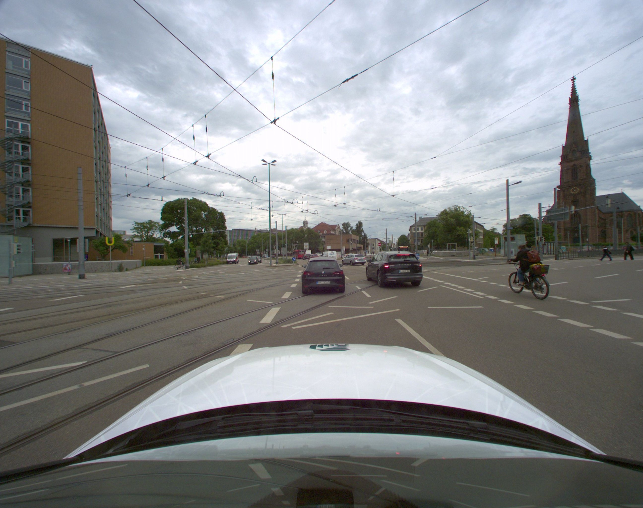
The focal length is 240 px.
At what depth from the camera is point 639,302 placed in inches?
261

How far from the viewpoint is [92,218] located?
45.8 m

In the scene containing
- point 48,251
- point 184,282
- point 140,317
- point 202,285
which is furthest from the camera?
point 48,251

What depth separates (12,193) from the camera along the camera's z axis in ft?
131

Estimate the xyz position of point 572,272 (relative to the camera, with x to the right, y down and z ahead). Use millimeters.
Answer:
(14428, 1182, 14055)

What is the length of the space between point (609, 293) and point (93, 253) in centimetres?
6913

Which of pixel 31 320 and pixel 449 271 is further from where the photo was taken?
pixel 449 271

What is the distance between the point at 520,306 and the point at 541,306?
55cm

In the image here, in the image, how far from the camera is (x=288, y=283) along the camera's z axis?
13.2 meters

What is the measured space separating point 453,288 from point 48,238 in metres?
63.3

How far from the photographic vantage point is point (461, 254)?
2290 inches

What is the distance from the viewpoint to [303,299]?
833 centimetres

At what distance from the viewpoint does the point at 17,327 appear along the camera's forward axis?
5.64m

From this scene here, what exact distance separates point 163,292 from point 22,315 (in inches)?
167

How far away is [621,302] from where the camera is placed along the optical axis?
6690 millimetres

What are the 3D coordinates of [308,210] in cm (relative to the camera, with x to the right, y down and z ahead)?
(-161, -374, 2182)

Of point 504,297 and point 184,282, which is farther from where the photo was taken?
point 184,282

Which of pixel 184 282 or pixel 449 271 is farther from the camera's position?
pixel 449 271

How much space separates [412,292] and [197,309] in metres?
7.32

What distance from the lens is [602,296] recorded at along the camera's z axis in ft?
24.6

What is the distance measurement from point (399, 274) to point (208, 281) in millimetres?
11388

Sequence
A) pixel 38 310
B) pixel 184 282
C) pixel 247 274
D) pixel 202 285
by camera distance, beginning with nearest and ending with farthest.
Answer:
pixel 38 310 < pixel 202 285 < pixel 184 282 < pixel 247 274

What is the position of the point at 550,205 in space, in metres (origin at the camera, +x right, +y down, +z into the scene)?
(26.78, -5.51, 28.72)
